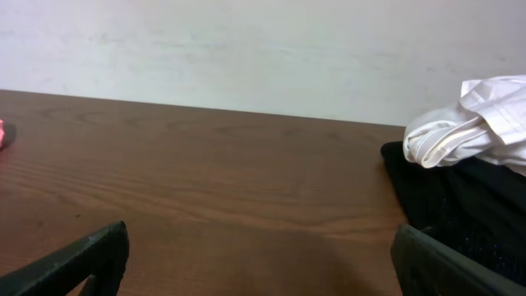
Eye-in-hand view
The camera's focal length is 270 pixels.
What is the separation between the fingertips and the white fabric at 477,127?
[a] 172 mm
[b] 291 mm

b

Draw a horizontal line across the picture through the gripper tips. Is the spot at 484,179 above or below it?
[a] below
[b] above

b

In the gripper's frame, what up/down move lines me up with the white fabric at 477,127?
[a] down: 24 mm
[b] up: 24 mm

a

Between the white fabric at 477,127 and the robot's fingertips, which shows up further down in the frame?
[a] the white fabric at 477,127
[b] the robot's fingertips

b

